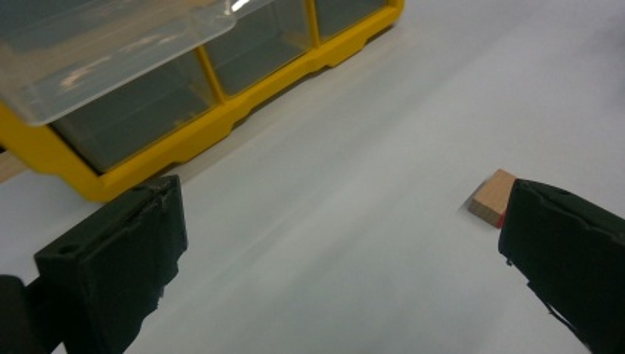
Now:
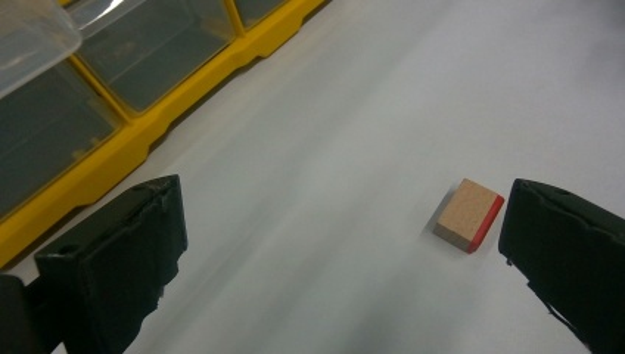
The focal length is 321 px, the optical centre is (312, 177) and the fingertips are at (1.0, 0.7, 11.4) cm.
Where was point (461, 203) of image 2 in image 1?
[495, 186]
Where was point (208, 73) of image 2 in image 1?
[286, 72]
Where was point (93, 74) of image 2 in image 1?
[206, 59]
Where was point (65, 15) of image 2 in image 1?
[224, 5]
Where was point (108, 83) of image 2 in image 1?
[214, 68]
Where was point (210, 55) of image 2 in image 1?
[289, 59]
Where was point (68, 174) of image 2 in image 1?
[169, 137]
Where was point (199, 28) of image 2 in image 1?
[280, 39]
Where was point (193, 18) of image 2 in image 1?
[276, 31]
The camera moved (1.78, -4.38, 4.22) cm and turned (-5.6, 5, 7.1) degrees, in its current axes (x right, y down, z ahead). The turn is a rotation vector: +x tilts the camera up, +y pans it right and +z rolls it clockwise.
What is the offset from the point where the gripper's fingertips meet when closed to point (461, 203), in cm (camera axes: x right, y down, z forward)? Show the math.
Match in image 1: (495, 186)
Lens distortion: small
Without the rotation = (495, 186) rotated by (5.6, -5, -7.1) degrees = (458, 135)
Disparity in y = 135 − 203 = -68 px
Pixels from centre = 135 − 177 = -42 px
Depth = (focal length × move down − pixels from centre × move ahead) / disparity = (321 × (-4.38) − (-42) × 4.22) / (-68) = (-1405.98 − (-177.24)) / (-68) = -1228.74 / (-68) = 18.1 cm
Right of the camera = (x − centre x) × depth / focal length = (461 − 312) × 18.1 / 321 = 8.4 cm
Down from the camera = (y − centre y) × depth / focal length = (203 − 177) × 18.1 / 321 = 1.5 cm
Offset = (right, down, depth) − fingertips = (8.4, 1.5, 18.1) − (1.0, 0.7, 11.4) = (7.4, 0.8, 6.7) cm
Between the fingers? no
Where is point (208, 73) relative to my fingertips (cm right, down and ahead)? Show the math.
Match in image 1: (286, 72)
Lens distortion: small
Without the rotation = (286, 72) rotated by (5.6, -5, -7.1) degrees = (241, 41)
Disparity in x = 241 − 208 = 33 px
Pixels from centre = 241 − 312 = -71 px
Depth = (focal length × move right − pixels from centre × move ahead) / disparity = (321 × 1.78 − (-71) × 4.22) / 33 = (571.38 − (-299.62)) / 33 = 871 / 33 = 26.4 cm
Right of the camera = (x − centre x) × depth / focal length = (208 − 312) × 26.4 / 321 = -8.6 cm
Down from the camera = (y − centre y) × depth / focal length = (73 − 177) × 26.4 / 321 = -8.6 cm
Offset = (right, down, depth) − fingertips = (-8.6, -8.6, 26.4) − (1.0, 0.7, 11.4) = (-9.6, -9.3, 15.0) cm
Between the fingers? no
